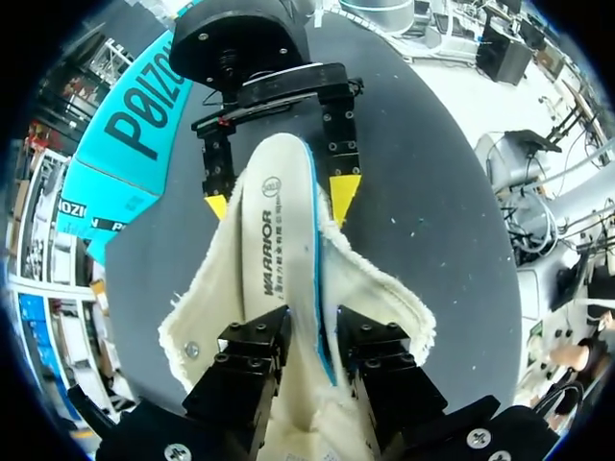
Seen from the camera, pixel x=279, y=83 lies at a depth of 10.1 cm.
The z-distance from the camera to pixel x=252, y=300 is 11.7 cm.
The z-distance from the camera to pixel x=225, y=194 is 13.9 cm.
